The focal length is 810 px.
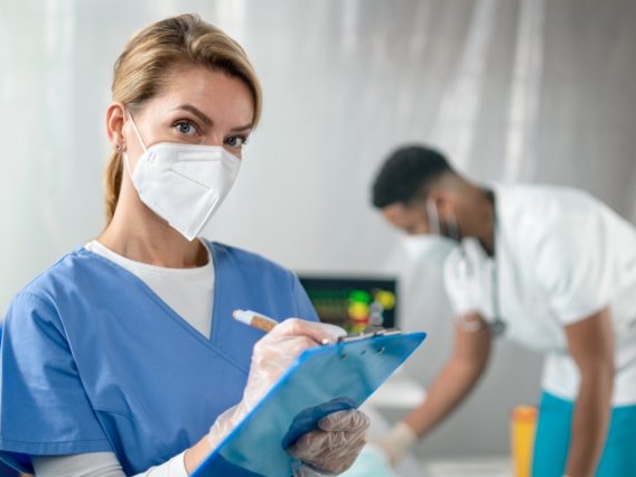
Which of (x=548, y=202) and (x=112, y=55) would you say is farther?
(x=112, y=55)

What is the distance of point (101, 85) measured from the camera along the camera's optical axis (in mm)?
2967

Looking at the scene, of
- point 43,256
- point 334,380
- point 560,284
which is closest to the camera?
point 334,380

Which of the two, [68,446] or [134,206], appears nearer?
[68,446]

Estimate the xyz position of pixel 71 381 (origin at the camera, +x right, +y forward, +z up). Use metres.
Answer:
(-0.29, 0.94, -0.17)

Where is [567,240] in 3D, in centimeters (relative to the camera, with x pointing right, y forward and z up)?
(59, 193, 0)

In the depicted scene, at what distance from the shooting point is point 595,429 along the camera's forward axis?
5.90 ft

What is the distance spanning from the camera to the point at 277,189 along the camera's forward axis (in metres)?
3.18

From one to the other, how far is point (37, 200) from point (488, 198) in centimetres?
166

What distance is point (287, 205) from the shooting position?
126 inches

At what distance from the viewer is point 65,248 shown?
2.94 metres

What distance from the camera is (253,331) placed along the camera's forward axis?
1.11 meters

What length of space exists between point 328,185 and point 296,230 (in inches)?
8.8

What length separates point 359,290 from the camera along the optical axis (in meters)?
3.02

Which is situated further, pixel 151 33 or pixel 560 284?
pixel 560 284

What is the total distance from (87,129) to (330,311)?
1119 millimetres

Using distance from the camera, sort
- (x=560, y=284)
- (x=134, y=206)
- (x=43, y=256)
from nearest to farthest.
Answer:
(x=134, y=206) < (x=560, y=284) < (x=43, y=256)

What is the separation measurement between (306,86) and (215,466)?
245 cm

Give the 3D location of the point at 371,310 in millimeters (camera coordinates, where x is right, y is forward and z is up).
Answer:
(199, 3023, -270)

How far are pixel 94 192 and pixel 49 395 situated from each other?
2.12m

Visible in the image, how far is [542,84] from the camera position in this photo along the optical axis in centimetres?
342

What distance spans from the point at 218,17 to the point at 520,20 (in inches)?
49.8

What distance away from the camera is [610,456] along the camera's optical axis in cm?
193
